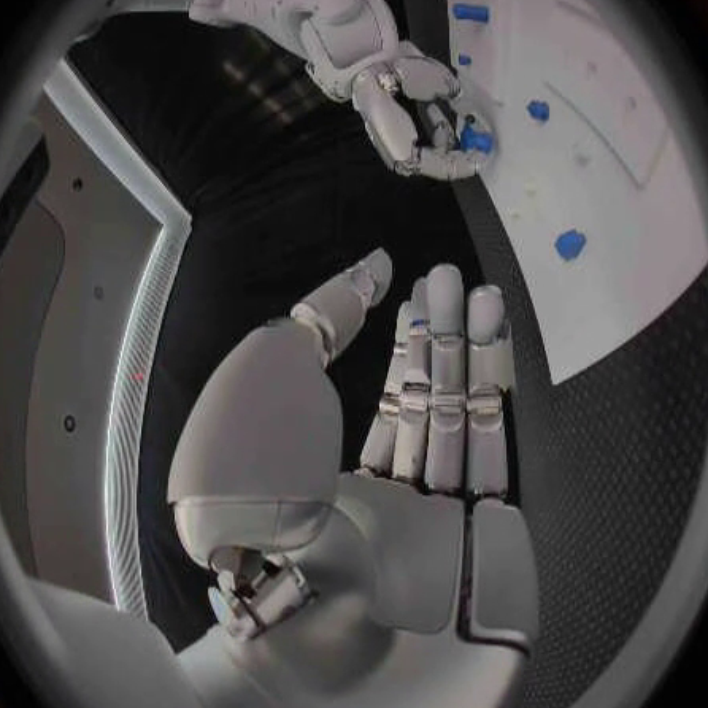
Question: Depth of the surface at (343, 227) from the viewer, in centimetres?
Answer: 85.6 cm

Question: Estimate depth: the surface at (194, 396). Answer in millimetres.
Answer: 857 mm

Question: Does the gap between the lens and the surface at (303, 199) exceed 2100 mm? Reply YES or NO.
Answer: NO

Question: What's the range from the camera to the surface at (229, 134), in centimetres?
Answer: 92.7 cm

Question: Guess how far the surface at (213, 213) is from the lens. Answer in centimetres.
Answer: 128.1 cm

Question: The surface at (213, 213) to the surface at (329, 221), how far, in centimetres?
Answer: 108.1 cm

